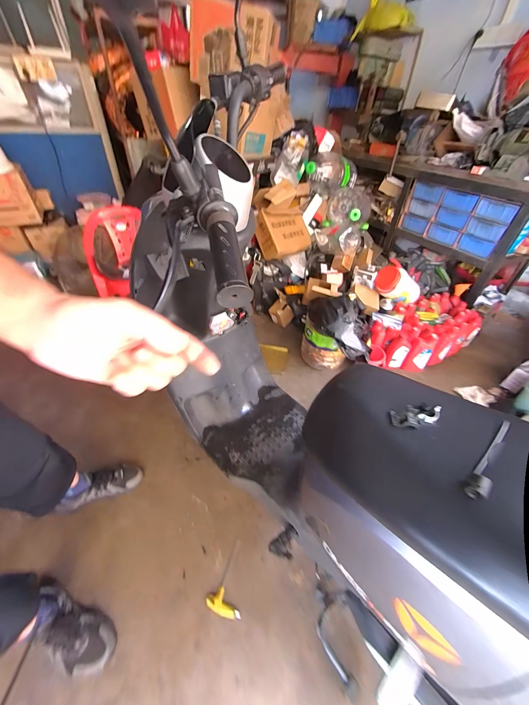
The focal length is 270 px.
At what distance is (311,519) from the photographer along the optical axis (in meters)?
0.64

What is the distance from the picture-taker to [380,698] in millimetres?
486

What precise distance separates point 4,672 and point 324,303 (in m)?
1.65

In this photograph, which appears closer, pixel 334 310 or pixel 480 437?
pixel 480 437

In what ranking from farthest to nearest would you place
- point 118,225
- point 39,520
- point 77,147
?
point 77,147, point 118,225, point 39,520

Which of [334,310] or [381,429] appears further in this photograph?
[334,310]

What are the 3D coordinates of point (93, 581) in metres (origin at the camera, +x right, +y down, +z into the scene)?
(-0.517, 0.692, 0.815)

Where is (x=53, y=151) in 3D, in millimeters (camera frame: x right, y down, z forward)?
(-1486, -1415, 1901)

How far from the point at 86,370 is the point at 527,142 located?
7.379 ft

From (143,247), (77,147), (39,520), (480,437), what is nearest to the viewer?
(480,437)

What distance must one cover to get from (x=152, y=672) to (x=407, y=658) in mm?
632

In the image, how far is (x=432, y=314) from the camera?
1.71 m

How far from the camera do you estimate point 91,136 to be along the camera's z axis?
6.464 feet

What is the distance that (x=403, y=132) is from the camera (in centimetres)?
181.3

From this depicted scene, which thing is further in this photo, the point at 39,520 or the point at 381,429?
the point at 39,520

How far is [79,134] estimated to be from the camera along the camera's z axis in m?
1.98

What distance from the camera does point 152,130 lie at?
5.420 ft

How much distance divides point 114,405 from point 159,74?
167.8cm

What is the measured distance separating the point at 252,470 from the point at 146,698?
581 mm

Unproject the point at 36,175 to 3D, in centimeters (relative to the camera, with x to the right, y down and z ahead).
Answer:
(-159.4, -123.9, 189.1)

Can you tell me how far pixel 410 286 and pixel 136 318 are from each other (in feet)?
6.14

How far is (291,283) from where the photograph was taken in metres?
1.99

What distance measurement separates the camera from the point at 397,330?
157.0cm
